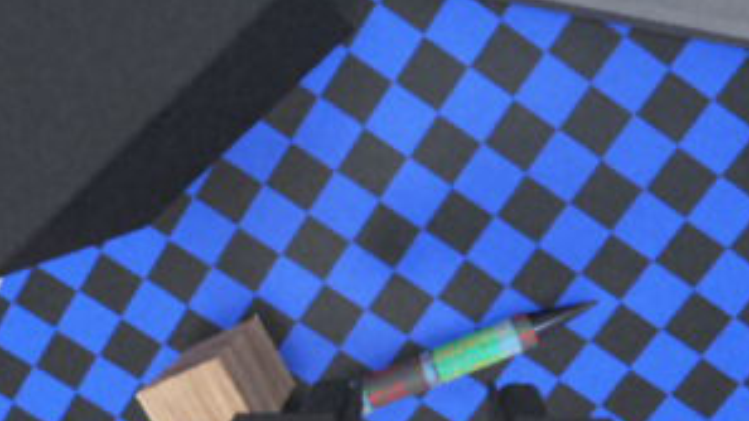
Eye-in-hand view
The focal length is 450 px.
<question>Is it a move to the right to line the TCP up with the marker at (x=462, y=356)?</question>
<answer>Yes</answer>
<question>Is it a move to the right to line the TCP up with the block at (x=215, y=389)?</question>
<answer>No</answer>
<question>Is it a move to the right to line the TCP up with the box at (x=54, y=13)?</question>
<answer>No</answer>
<question>Is the block at (x=215, y=389) beyond where the jaws end up after a 5.1 centimeters advance along their pointing direction?</question>
<answer>No</answer>
<question>Depth to the box at (x=54, y=13), please. In centimetres, please. Tell me briefly.</question>
<answer>The box at (x=54, y=13) sits about 11.1 centimeters away.</answer>
<question>Suppose you drive the end effector forward by 3 centimeters. Would you still come up short of the marker at (x=462, y=356)?</question>
<answer>Yes</answer>
